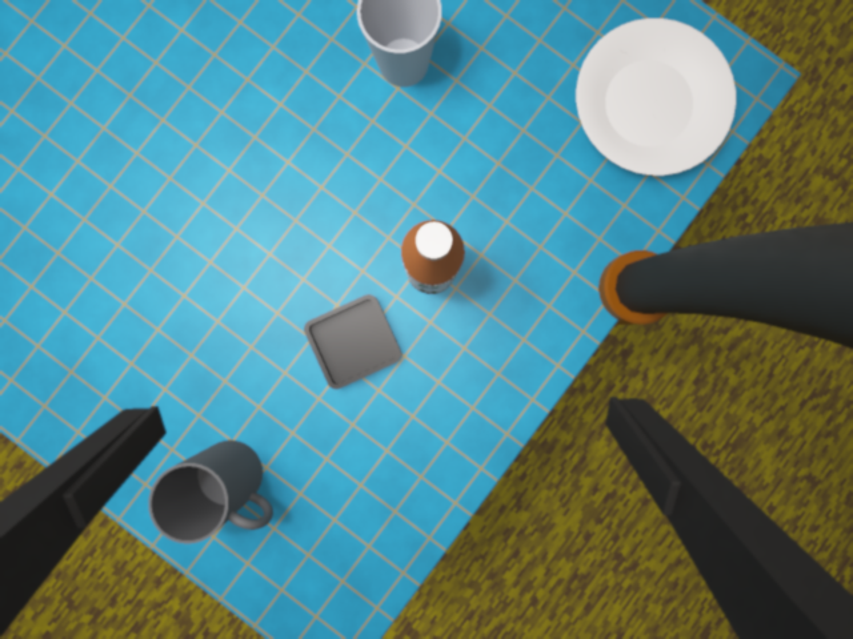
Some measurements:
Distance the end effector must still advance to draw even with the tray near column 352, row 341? 38.8cm
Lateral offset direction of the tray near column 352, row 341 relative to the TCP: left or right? Left
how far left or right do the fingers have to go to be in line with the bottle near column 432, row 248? 1.8cm to the right
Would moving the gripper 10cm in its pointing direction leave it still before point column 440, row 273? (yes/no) Yes
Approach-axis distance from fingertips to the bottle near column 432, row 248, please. 27.1cm
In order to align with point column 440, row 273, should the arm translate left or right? Right
